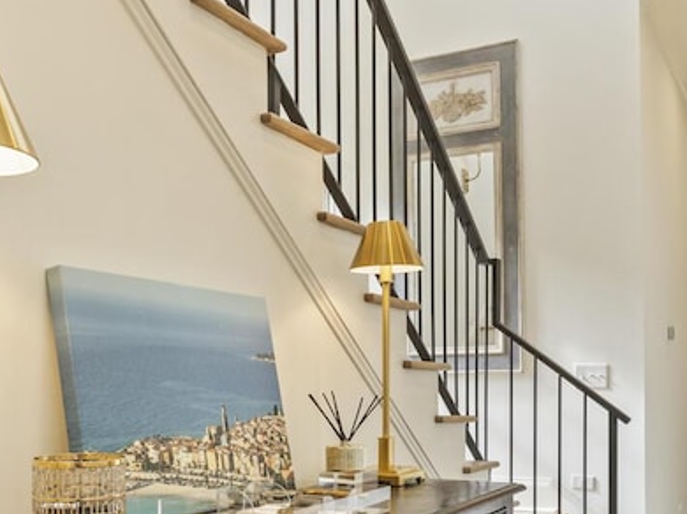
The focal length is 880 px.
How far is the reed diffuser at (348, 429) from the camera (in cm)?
226.5
